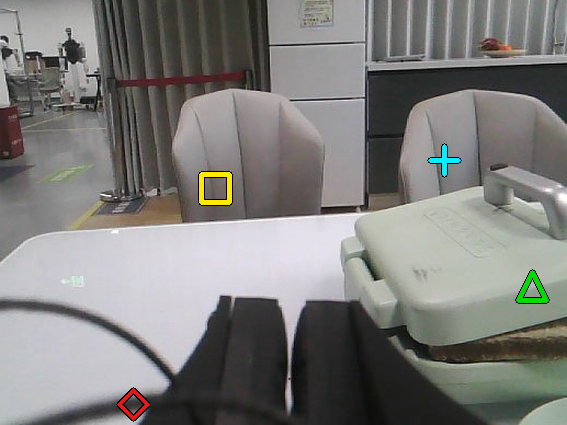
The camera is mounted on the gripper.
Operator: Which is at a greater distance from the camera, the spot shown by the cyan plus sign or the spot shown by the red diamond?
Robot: Between the spot shown by the cyan plus sign and the spot shown by the red diamond, the object deeper in the scene is the spot shown by the cyan plus sign.
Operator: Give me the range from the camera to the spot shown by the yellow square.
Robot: From where the picture was taken, the spot shown by the yellow square is about 68.6 inches away.
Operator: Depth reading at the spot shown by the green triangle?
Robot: From where the picture was taken, the spot shown by the green triangle is about 14.6 inches away.
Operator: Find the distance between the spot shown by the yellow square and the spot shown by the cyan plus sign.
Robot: Measured point to point, the spot shown by the yellow square and the spot shown by the cyan plus sign are 28.8 inches apart.
